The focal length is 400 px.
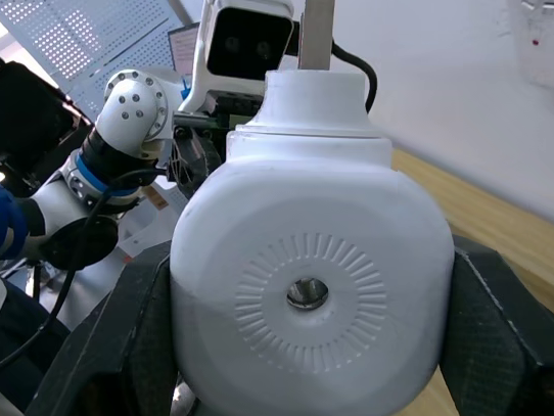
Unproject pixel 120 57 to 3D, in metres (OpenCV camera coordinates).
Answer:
(-0.466, -0.446, 1.163)

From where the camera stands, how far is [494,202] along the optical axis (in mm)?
424

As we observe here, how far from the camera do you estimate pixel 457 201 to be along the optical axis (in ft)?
1.469

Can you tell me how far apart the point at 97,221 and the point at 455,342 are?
330 millimetres

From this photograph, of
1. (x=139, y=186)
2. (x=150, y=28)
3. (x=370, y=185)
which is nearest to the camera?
(x=370, y=185)

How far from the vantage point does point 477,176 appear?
0.454 metres

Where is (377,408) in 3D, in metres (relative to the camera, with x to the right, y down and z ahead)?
(0.020, 0.041, 0.082)

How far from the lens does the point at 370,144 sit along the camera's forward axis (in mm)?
81

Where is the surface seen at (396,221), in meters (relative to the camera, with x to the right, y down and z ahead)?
(0.022, 0.003, 0.075)

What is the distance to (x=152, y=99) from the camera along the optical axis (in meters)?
0.296

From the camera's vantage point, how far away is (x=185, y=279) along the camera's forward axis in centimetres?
7.7

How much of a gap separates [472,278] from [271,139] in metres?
0.047

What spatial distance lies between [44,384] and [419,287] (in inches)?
2.60

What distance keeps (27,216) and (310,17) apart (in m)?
0.322

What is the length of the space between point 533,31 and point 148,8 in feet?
3.640

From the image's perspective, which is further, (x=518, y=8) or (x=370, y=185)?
(x=518, y=8)

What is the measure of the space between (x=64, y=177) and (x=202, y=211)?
318 millimetres

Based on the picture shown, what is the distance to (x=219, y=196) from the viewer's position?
0.075 m

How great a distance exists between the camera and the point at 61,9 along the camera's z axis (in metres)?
1.059

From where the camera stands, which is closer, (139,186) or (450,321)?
(450,321)

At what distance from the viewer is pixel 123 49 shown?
1154 mm

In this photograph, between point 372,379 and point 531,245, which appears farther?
point 531,245

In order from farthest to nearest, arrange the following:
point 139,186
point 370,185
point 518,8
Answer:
1. point 139,186
2. point 518,8
3. point 370,185
